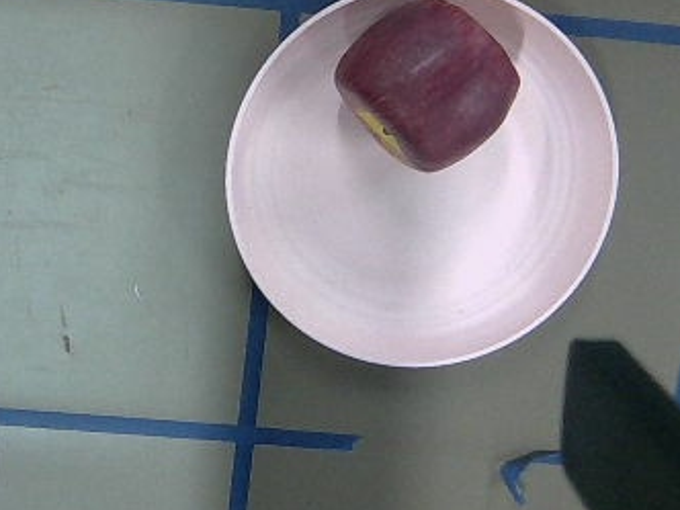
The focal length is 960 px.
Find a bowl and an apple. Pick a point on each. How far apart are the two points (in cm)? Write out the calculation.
Bowl: pixel (400, 265), depth ≈ 50.9 cm
Apple: pixel (431, 85), depth ≈ 42.1 cm
Gap in the image plane ≈ 9.1 cm
Depth gap = 50.9 - 42.1 = 8.8 cm
Straight-line distance = √(gap in the image plane² + depth gap²) = √(9.1² + 8.8²) = 12.7 cm
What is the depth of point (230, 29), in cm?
49.3
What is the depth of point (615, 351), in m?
0.14
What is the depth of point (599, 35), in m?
0.50
